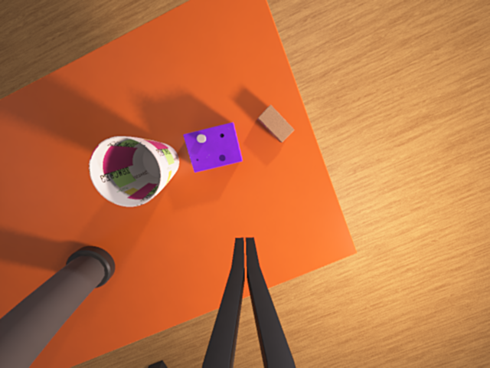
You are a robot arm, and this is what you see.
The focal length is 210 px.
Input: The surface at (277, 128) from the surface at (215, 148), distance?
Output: Roughly 11 cm
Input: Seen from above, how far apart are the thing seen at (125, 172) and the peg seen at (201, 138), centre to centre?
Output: Roughly 10 cm
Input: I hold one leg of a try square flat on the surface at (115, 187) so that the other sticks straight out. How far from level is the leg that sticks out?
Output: Roughly 5°
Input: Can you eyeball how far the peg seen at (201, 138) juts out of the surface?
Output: Roughly 1 cm
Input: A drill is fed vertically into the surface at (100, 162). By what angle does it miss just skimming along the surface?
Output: Roughly 4°
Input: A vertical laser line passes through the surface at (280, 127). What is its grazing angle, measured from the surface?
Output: Roughly 90°
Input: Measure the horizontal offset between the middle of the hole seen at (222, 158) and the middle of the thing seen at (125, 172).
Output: Roughly 12 cm
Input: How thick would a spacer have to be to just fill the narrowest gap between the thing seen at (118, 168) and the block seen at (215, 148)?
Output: Roughly 3 cm
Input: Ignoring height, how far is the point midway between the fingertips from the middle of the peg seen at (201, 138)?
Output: Roughly 9 cm
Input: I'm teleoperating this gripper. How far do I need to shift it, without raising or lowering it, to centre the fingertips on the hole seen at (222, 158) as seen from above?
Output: Roughly 5 cm
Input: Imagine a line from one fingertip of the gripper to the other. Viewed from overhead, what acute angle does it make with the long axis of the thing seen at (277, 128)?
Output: Roughly 45°
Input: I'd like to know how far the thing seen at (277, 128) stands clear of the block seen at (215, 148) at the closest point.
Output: Roughly 4 cm
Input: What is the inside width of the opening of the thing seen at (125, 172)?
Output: Roughly 9 cm
